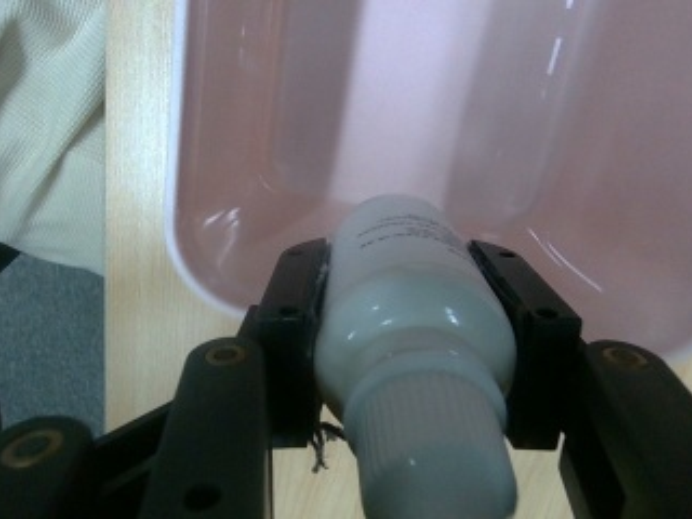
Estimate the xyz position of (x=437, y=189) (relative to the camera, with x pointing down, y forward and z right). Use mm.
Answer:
(-35, 237, 46)

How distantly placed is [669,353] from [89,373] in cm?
103.3

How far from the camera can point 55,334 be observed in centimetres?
92.1

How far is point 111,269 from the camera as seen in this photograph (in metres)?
0.256

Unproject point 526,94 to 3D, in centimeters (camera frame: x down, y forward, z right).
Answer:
(-7.8, 22.1, 8.5)

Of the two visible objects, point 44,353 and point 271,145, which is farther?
point 44,353

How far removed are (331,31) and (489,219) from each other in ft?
0.392

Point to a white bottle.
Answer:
(409, 325)

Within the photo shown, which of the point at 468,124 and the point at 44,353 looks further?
the point at 44,353

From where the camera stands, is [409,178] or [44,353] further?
[44,353]

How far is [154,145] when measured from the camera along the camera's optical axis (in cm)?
23.1

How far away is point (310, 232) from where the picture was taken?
23.4cm

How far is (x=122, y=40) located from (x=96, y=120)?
6.8 centimetres

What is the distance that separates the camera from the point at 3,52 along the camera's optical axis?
246mm

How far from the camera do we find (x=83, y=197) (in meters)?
0.278

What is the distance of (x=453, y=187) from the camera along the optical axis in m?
0.237

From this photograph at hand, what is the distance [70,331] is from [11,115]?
2.574ft

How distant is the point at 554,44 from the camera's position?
0.213m
